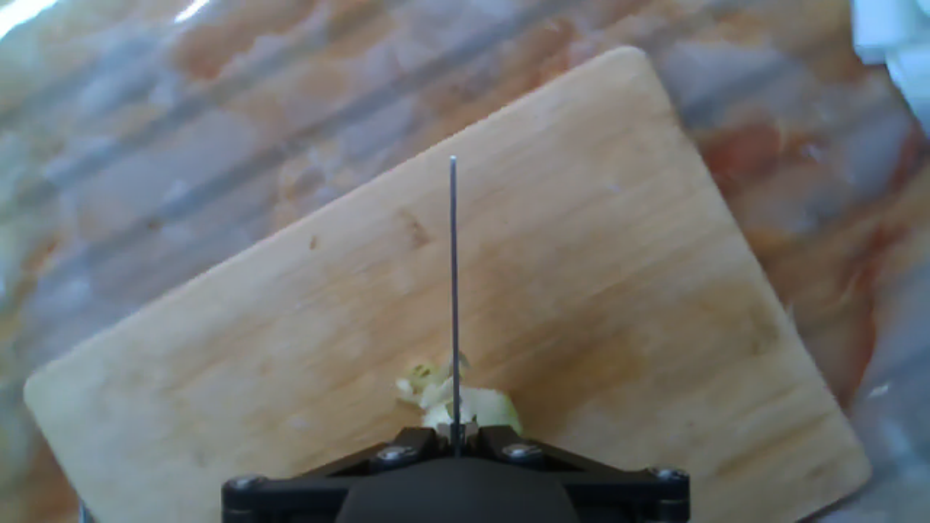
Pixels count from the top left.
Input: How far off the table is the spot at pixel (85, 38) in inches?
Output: 0.0
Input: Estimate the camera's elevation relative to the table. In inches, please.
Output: 12.8
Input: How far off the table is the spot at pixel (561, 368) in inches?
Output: 0.7
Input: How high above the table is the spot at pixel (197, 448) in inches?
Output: 0.6
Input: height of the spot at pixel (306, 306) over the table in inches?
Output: 0.7
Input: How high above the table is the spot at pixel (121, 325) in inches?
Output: 0.6
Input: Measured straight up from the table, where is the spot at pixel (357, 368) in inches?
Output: 0.7
